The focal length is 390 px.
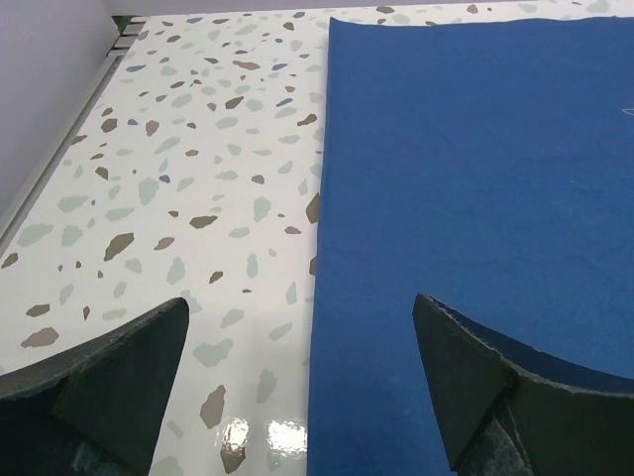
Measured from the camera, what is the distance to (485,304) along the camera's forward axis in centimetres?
21.7

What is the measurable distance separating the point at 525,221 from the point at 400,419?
148 millimetres

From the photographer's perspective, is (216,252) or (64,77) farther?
(64,77)

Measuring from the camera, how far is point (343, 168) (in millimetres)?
284

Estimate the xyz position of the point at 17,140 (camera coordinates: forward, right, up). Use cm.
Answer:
(33.4, -26.8, 8.8)

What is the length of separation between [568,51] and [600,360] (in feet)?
0.96

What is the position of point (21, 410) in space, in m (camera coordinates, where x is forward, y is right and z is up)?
(0.065, -0.051, -0.029)

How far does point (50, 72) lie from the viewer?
0.37 meters

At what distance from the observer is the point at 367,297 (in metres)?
0.22

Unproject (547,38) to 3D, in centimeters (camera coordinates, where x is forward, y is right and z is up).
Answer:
(36.2, 21.2, 19.2)

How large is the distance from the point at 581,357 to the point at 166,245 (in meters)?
0.25

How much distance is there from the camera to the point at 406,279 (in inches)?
9.03

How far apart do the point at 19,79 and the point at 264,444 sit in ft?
1.23

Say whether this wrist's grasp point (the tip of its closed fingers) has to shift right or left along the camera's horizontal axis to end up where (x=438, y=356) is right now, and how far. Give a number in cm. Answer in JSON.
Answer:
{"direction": "right", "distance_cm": 4.5}

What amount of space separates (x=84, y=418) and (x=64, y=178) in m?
0.28

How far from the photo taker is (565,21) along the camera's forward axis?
0.38 meters

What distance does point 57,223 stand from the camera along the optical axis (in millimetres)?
276

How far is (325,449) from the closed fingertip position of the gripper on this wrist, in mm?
81

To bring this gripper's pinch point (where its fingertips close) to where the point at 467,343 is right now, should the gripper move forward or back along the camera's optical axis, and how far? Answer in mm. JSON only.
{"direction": "back", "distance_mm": 50}

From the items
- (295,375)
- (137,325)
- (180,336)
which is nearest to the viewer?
(137,325)

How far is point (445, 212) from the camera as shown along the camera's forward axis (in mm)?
255

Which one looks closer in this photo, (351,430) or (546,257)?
(351,430)

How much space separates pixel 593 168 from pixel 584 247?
73 mm

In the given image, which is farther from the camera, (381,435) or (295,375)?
(295,375)

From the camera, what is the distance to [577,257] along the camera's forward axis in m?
0.23

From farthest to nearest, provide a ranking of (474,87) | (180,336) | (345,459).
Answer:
(474,87) > (345,459) > (180,336)

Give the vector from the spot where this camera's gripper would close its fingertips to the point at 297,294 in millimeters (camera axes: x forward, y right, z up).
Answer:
(84, -7, -7)
